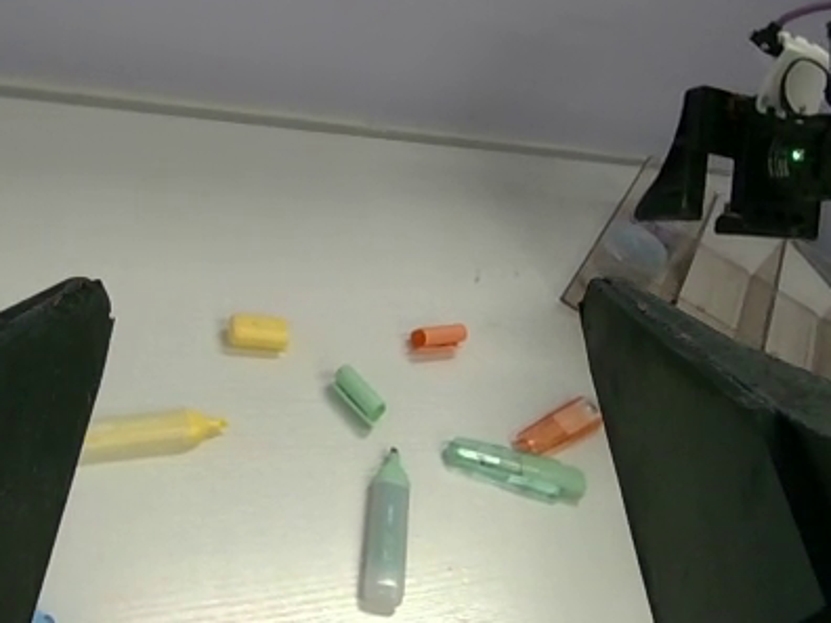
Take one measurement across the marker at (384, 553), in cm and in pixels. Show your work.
Physical size ≈ 10.2 cm
Edge pixels: (379, 613), (393, 450)
Size in the image = √((393 − 379)² + (613 − 450)²) = 164 px
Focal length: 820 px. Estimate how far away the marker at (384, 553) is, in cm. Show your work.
Depth = focal length × physical size ÷ size in the image = 820 × 10.2 ÷ 164 = 51.0 cm
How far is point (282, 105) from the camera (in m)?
0.826
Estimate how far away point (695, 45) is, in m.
0.909
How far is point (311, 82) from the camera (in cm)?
81.8
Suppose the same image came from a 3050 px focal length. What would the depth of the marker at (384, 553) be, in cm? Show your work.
Depth = focal length × physical size ÷ size in the image = 3050 × 10.2 ÷ 164 = 189.7 cm
